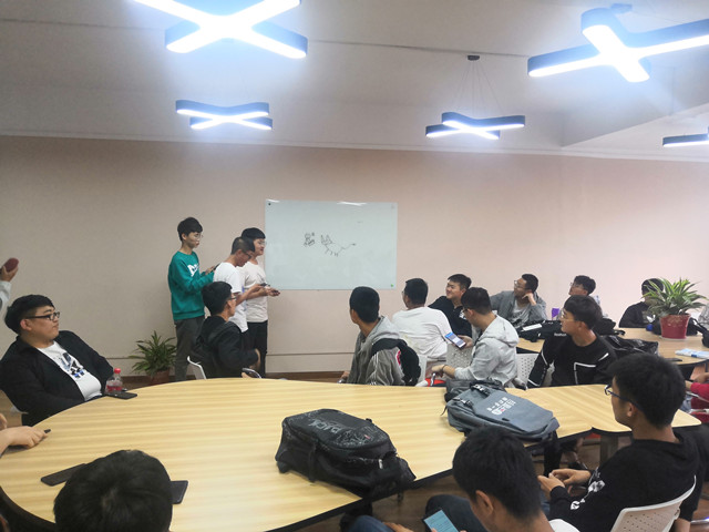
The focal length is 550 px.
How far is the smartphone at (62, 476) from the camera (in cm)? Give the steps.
Edges: (40, 480), (85, 464)
Actual size across the view: about 17.2 cm
Apparent size = sqrt((85 - 40)^2 + (480 - 464)^2) = 48 px
Distance = focal length * actual size / apparent size = 550 * 17.2 / 48 = 197.1 cm
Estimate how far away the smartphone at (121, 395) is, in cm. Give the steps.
Edges: (106, 392), (136, 397)
Actual size across the view: about 15.4 cm
Apparent size = sqrt((136 - 106)^2 + (397 - 392)^2) = 30 px
Distance = focal length * actual size / apparent size = 550 * 15.4 / 30 = 282.3 cm
